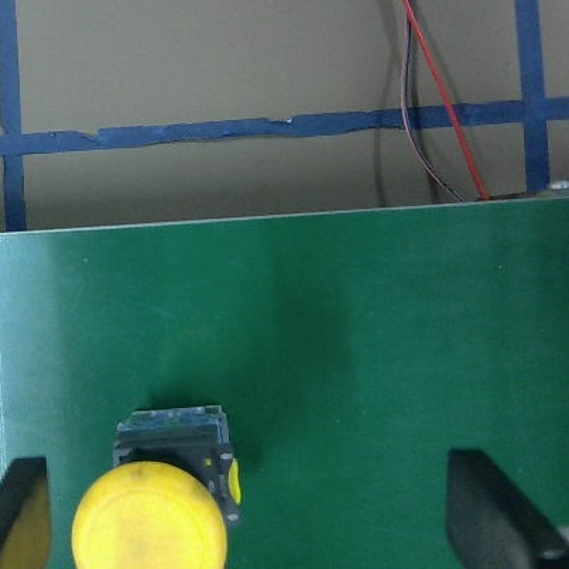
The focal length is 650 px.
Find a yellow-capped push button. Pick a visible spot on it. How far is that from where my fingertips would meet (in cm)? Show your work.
Where the fingertips would meet: at (244, 471), depth ~ 16.0 cm
Yellow-capped push button: at (146, 516), depth ~ 17.7 cm
Forward = object depth - fingertip depth = 17.7 - 16.0 = 1.7 cm
Right of the fingertips ~ -2.5 cm
Down from the fingertips ~ 1.9 cm
Distance = sqrt(forward**2 + right**2 + down**2) = sqrt(1.7**2 + (-2.5)**2 + 1.9**2) = 3.6 cm
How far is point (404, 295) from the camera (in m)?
0.222
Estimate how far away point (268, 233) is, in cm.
22.5
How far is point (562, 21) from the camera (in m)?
0.284
